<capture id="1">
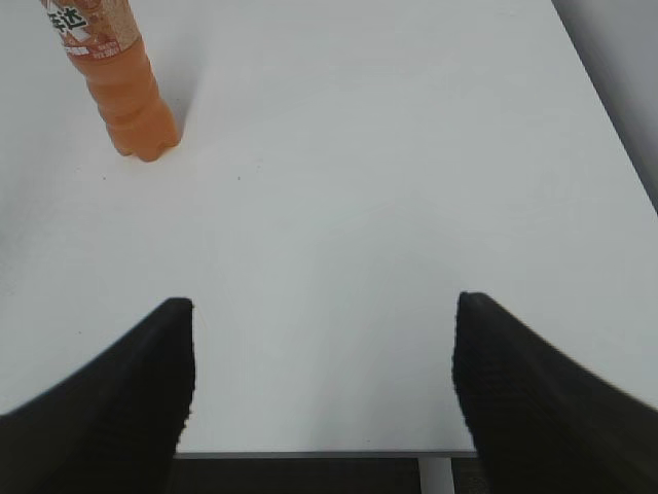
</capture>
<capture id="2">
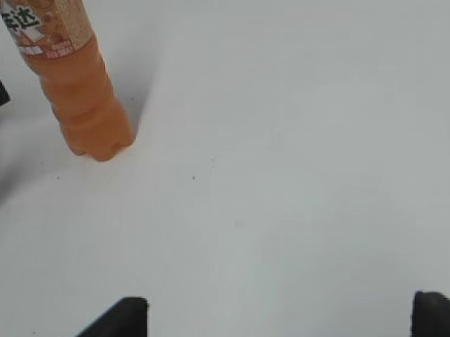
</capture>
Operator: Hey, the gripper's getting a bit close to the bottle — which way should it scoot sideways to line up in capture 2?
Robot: left
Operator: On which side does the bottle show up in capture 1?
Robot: left
